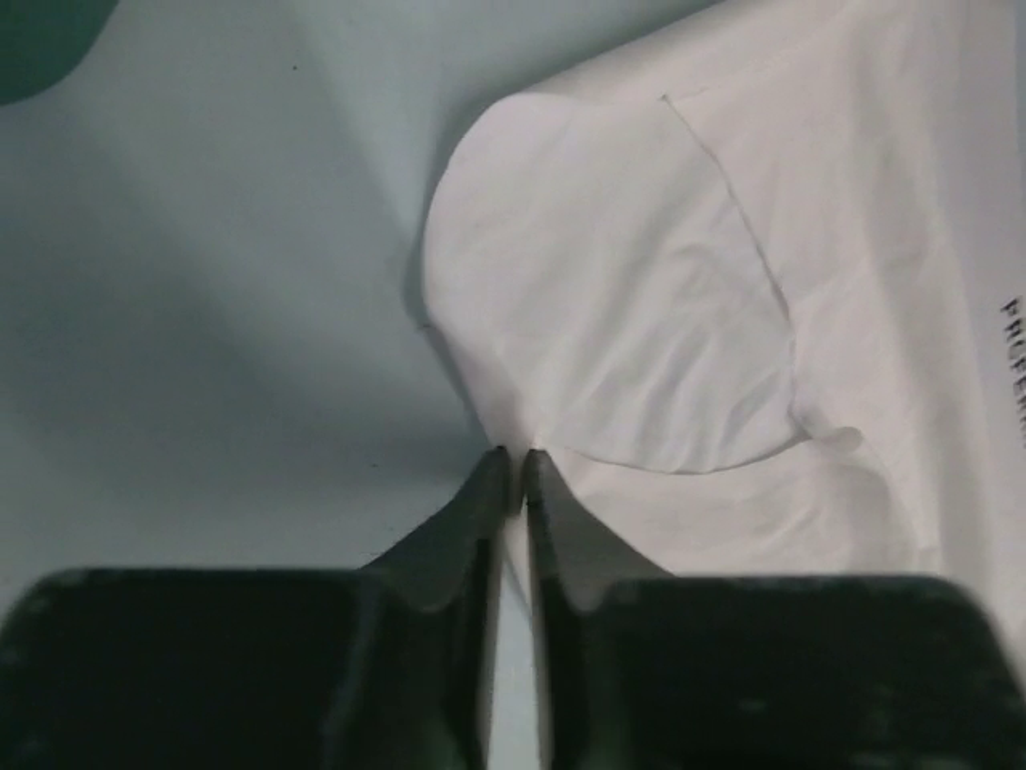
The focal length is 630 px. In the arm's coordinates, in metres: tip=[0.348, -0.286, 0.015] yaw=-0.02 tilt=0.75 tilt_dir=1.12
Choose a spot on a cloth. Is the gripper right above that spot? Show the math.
Cloth: pixel (696, 244)
Spot straight below the gripper: (503, 458)
Gap right in the image ≈ 0.054 m
Gap up in the image ≈ 0.051 m
Image right, in the arm's axes = (cos(yaw), sin(yaw)) = (cos(-0.02), sin(-0.02)) = (1.000, -0.020)
Image up, in the arm's axes = (-sin(yaw), cos(yaw)) = (0.020, 1.000)
Move = gap right × image right + gap up × image up = 0.054 × (1.000, -0.020) + 0.051 × (0.020, 1.000) = (0.055, 0.050) m
Goal = tip + move = (0.348, -0.286) + (0.055, 0.050) = (0.403, -0.236) m
Distance to move = √(0.055² + 0.050²) = 0.074 m
Lined up (within 0.02 m)? 0.074 ≥ 0.02, so no
